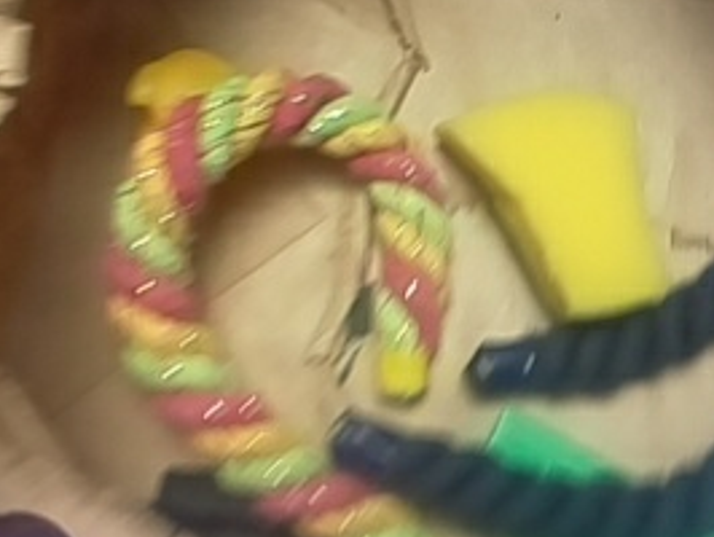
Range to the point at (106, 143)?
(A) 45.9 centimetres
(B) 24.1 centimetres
B
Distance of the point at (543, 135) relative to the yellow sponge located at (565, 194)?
1.7 centimetres.
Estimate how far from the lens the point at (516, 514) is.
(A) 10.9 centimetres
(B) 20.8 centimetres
B
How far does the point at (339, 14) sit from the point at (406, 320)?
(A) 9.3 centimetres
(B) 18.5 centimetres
A
